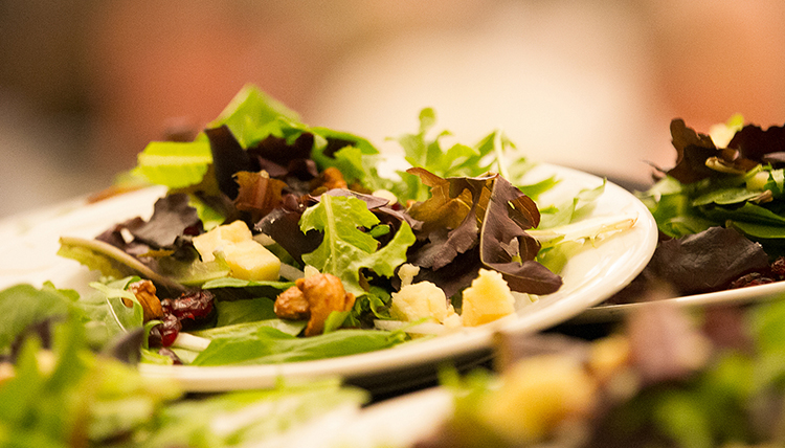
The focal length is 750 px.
Operator: Which is farther away in this picture, the pale yellow cheese piece located at (538, 398) or the spot at pixel (699, 268)?
Robot: The spot at pixel (699, 268)
Operator: Which is farther away in this picture, the baby lettuce leaf located at (292, 345) or the dried cranberry located at (189, 306)?
Robot: The dried cranberry
Operator: Distance of the spot at pixel (326, 207) from the lens? A rough figure will do.
Robot: ~24 cm
Operator: Depth reading at the spot at pixel (227, 352)? A rough figure will do.
Robot: ~21 cm
